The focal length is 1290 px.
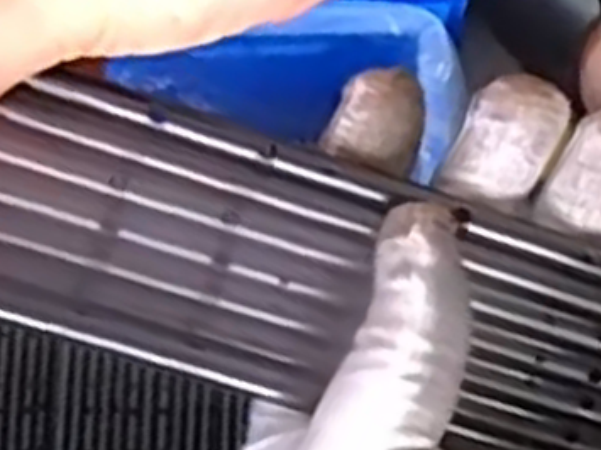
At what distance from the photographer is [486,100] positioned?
28.0 centimetres

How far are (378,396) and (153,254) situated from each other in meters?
0.058

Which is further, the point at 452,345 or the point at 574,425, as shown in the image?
the point at 574,425

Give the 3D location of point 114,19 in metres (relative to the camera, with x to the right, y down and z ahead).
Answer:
(-0.033, -0.037, 0.238)

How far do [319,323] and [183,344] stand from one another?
0.030m

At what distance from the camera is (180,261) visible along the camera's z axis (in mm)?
274

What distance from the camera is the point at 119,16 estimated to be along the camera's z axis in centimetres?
23.7

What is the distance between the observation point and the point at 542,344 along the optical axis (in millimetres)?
285

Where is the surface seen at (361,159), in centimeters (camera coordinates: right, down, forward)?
(1.3, -1.4, 28.1)

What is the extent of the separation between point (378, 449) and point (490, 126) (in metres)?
0.077

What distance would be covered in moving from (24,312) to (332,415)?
65 mm

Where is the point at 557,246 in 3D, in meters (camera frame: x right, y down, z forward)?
(0.057, 0.005, 0.282)

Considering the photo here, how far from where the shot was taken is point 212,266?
0.902ft

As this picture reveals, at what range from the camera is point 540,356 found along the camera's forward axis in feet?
0.937

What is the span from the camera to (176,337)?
0.271 meters

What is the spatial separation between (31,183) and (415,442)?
0.095 meters

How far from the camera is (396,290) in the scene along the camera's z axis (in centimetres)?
26.1

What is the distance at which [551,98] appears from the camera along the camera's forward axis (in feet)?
0.908

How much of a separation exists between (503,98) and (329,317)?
0.198 feet
